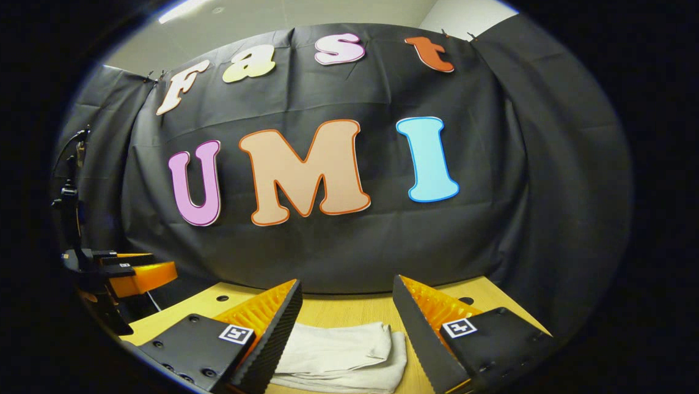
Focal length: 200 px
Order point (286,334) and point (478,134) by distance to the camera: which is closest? point (286,334)
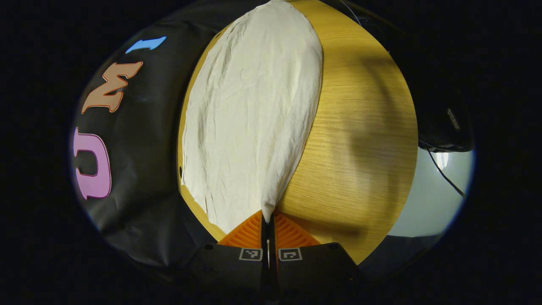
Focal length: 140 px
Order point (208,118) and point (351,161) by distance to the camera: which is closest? point (351,161)
